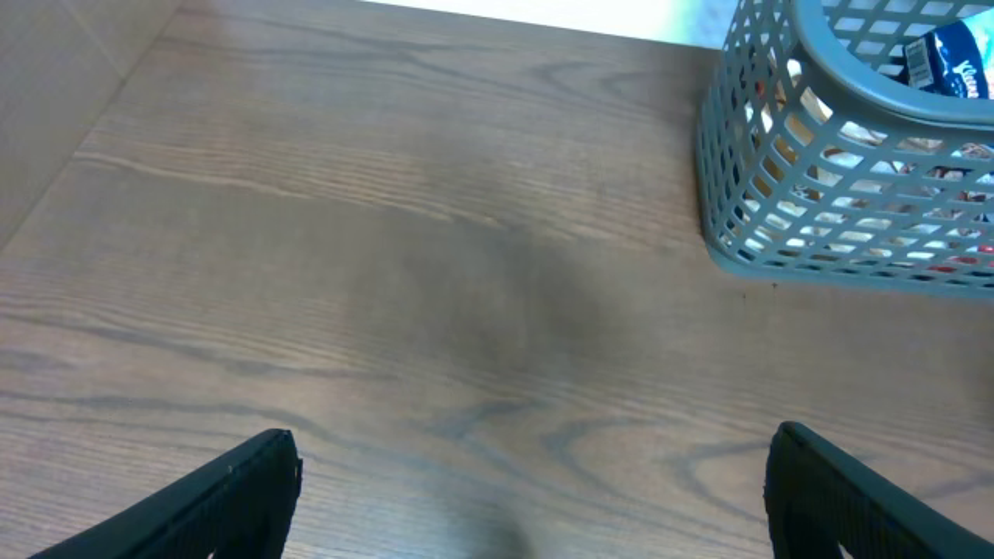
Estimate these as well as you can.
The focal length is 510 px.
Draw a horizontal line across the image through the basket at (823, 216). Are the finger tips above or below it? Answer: below
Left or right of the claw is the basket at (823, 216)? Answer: right
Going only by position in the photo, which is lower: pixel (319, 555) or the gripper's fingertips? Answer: pixel (319, 555)
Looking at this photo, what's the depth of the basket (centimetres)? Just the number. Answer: 42.2
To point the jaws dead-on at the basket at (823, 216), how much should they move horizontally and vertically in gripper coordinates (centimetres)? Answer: right by 27.3, then down by 6.5
